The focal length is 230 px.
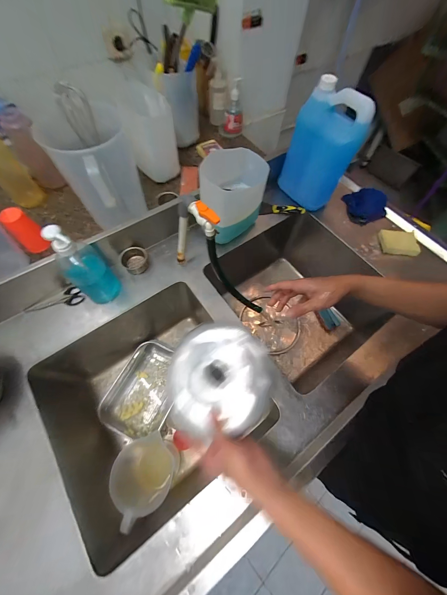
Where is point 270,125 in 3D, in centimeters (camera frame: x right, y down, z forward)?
(21.8, -79.7, 104.6)

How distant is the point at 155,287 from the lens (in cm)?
67.3

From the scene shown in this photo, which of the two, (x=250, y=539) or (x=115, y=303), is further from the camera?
(x=115, y=303)

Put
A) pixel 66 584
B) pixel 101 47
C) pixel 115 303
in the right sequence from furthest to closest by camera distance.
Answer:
1. pixel 101 47
2. pixel 115 303
3. pixel 66 584

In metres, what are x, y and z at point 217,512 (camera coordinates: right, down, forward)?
(-0.012, 0.429, 0.451)

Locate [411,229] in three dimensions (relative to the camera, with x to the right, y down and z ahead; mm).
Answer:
(638, -231, 767)

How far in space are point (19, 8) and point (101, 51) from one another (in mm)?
249

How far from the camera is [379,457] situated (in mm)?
428

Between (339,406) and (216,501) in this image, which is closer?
(216,501)

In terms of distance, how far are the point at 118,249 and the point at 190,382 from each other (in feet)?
1.690

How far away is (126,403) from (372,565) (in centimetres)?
73.0

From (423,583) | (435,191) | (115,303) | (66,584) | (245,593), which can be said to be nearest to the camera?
(423,583)

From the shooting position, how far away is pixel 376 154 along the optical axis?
178.1cm

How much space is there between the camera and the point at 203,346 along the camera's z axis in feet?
1.453

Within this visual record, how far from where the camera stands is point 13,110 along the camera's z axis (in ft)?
2.049

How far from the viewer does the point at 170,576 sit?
40.8 cm

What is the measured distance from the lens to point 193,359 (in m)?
0.434

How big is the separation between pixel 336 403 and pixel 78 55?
1402mm

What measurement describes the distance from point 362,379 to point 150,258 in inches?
26.98

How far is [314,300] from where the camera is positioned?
0.427 meters

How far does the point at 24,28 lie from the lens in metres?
0.783

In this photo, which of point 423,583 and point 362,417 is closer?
point 423,583

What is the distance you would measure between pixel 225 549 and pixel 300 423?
270 mm
